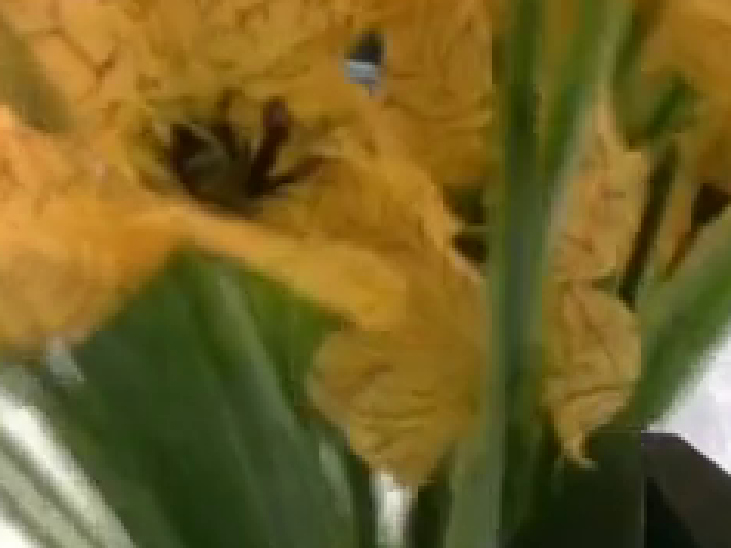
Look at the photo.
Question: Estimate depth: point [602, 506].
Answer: Approx. 0.08 meters

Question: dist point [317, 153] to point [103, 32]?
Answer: Approx. 0.02 meters

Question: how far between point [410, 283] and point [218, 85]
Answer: Approx. 0.03 meters

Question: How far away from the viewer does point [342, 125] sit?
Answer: Approx. 0.10 meters

